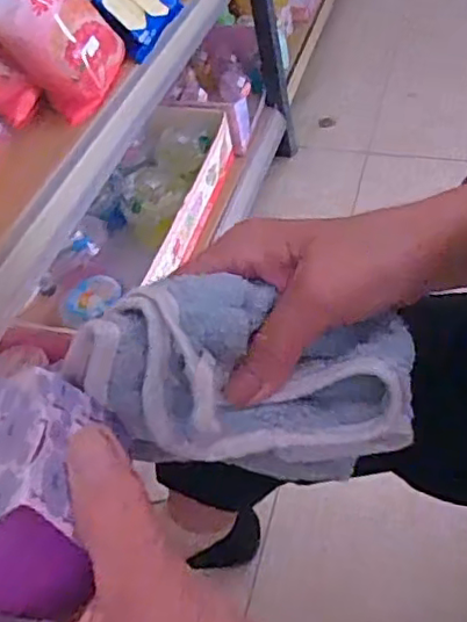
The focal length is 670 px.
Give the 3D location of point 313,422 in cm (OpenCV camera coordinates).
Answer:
(3.5, 4.3, 29.9)

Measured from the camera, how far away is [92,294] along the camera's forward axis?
819mm

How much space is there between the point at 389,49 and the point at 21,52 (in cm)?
106.1

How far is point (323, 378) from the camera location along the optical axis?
0.963 ft

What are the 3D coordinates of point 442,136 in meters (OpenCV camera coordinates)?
(0.447, -0.374, 1.352)

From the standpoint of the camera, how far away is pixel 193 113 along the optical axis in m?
0.99

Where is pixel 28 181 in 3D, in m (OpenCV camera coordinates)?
(-0.194, -0.129, 0.651)

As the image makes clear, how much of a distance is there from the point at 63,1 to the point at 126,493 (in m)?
0.50

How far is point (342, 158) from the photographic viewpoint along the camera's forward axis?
1.15m

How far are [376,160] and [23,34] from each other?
2.347 feet

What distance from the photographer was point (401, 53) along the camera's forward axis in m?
1.44

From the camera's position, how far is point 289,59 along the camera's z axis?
4.031 ft

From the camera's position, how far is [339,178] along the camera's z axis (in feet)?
3.81

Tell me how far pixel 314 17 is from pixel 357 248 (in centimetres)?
114.7

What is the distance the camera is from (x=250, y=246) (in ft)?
0.97

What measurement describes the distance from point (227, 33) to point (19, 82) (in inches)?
22.83

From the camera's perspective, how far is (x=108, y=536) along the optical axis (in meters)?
0.24
